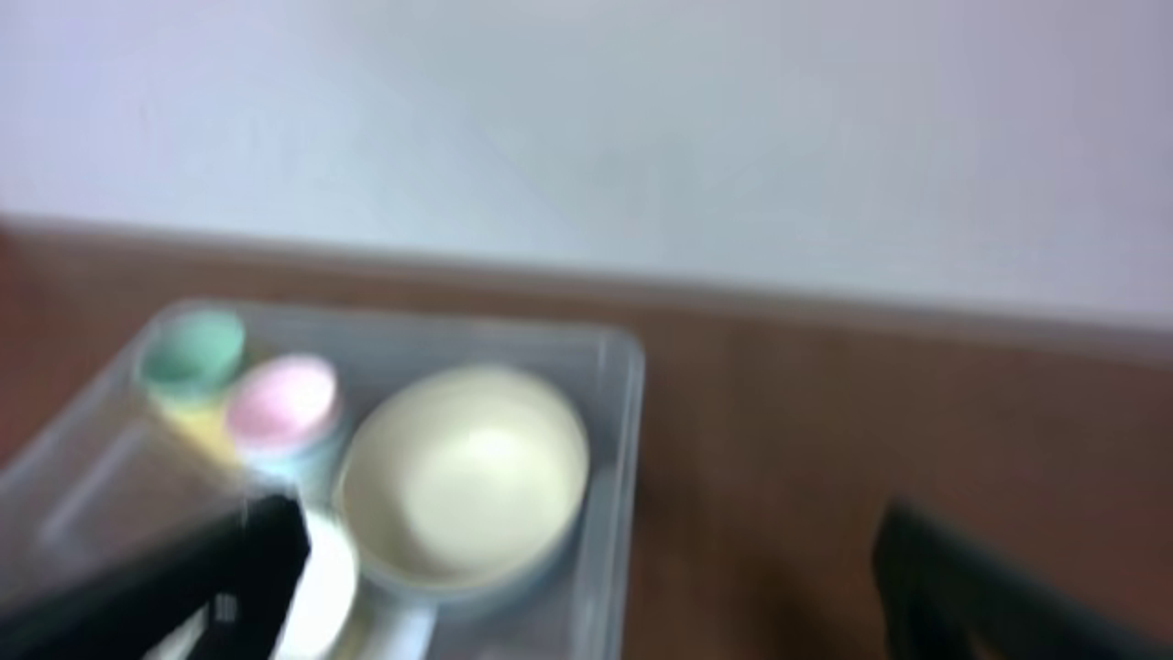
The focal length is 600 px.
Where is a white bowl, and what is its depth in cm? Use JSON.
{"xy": [462, 483], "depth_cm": 46.7}
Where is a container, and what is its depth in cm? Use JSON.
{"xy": [107, 488], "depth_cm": 50.5}
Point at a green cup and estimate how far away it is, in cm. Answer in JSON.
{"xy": [189, 363], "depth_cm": 46.0}
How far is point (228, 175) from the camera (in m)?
0.720
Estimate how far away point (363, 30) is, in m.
0.557
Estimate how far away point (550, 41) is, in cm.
52.1
